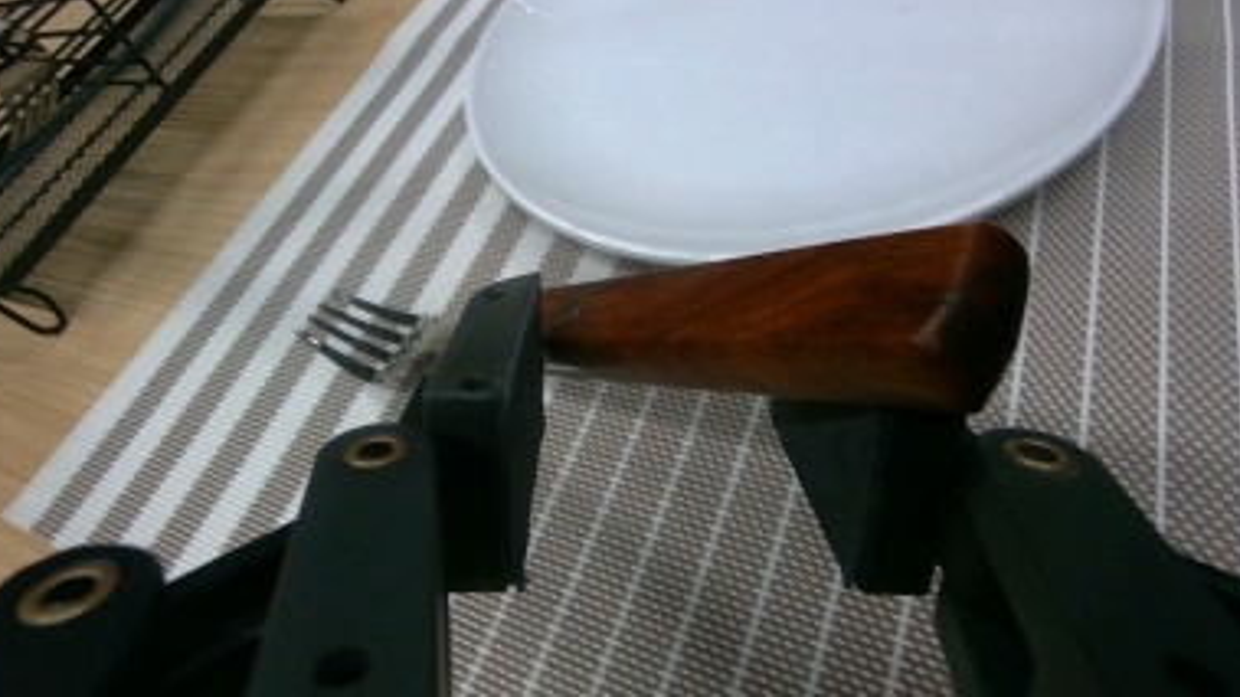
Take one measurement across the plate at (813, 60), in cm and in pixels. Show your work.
Actual size ≈ 18.6 cm
Opposite edges: (466, 88), (1136, 88)
Size in the image = 1136 − 466 = 670 px
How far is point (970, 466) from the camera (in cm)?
7.4
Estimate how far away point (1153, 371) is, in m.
0.145
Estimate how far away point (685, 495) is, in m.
0.157
